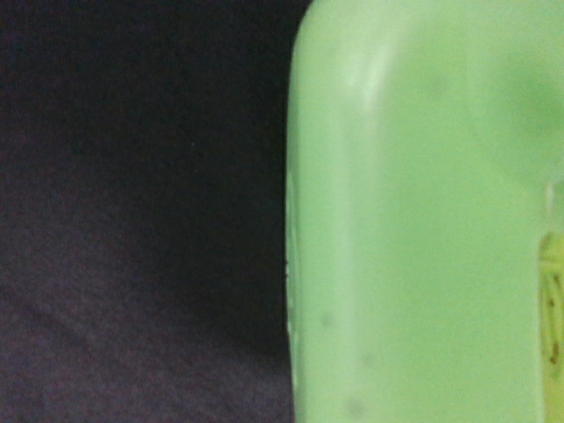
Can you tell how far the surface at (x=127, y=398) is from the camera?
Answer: Along the camera's viewing axis, the surface at (x=127, y=398) is 16.9 centimeters out.
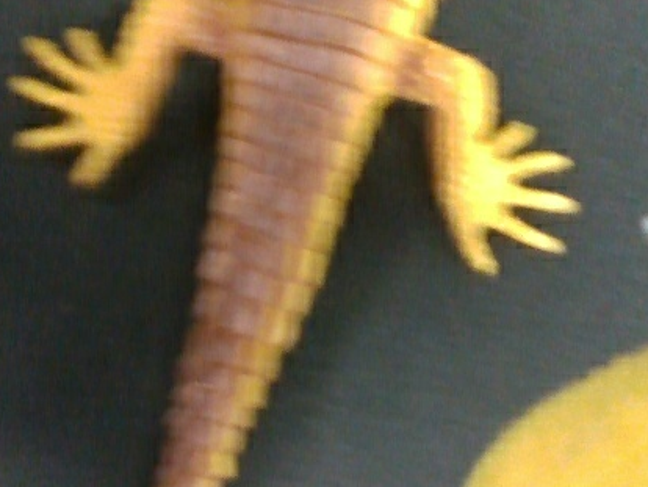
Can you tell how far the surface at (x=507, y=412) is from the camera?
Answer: Along the camera's viewing axis, the surface at (x=507, y=412) is 18.2 centimeters out.
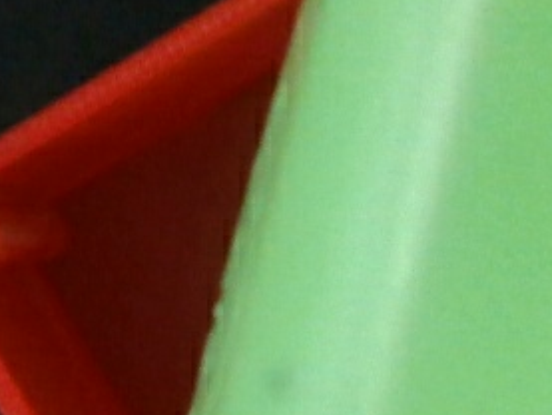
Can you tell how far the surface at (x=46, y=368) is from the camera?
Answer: Along the camera's viewing axis, the surface at (x=46, y=368) is 16.8 centimeters out.
